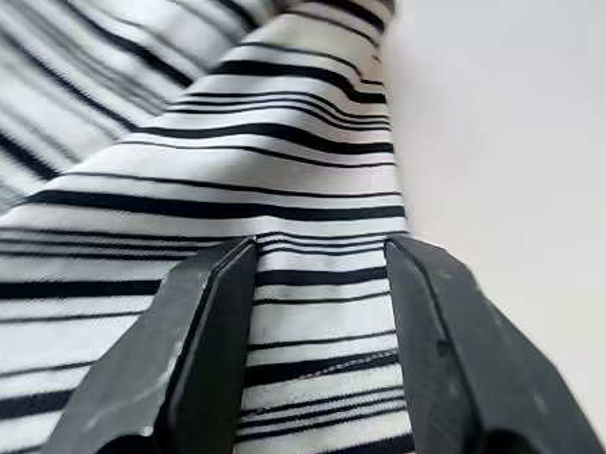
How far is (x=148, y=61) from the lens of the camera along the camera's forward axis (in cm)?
10.2

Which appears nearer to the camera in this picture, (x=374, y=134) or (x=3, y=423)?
(x=3, y=423)

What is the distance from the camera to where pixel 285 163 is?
0.10 metres

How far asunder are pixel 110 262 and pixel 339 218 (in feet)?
0.18

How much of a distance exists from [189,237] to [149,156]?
0.02m

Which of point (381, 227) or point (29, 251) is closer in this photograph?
point (29, 251)

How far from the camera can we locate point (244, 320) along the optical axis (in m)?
0.08

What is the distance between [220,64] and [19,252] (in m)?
0.06

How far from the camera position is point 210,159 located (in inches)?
3.79

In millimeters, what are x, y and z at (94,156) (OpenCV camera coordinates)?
(-44, -15, 90)

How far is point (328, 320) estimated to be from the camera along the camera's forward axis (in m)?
0.10

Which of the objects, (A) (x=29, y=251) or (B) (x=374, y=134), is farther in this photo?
(B) (x=374, y=134)

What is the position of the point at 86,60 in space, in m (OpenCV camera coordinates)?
(-0.052, -0.040, 0.101)

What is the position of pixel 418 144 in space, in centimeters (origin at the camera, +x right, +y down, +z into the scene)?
(3.6, -2.6, 12.7)

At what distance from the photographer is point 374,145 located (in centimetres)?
12.1

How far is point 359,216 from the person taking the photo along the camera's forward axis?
111 millimetres

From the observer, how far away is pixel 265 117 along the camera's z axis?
0.10 meters

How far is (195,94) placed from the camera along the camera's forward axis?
102 millimetres

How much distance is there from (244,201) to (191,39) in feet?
0.14
